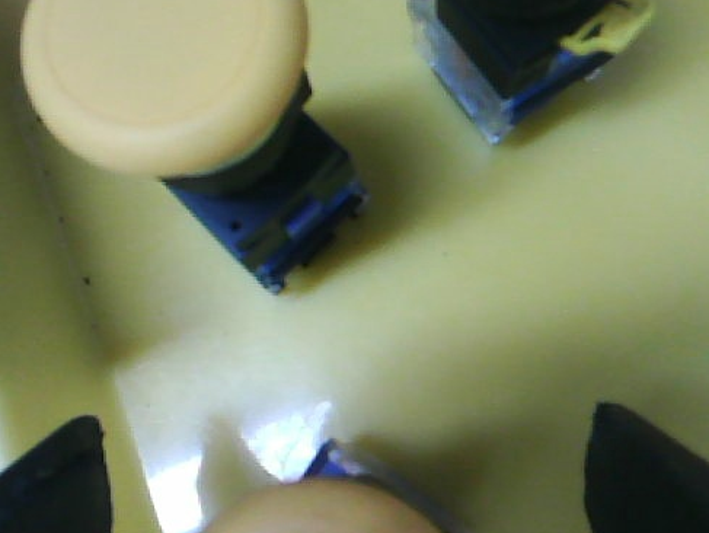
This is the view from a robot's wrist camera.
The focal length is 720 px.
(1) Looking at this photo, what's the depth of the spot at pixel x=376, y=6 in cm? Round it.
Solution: 18 cm
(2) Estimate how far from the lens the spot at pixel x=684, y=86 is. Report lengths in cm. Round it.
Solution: 17 cm
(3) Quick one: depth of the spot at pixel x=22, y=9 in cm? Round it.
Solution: 17 cm
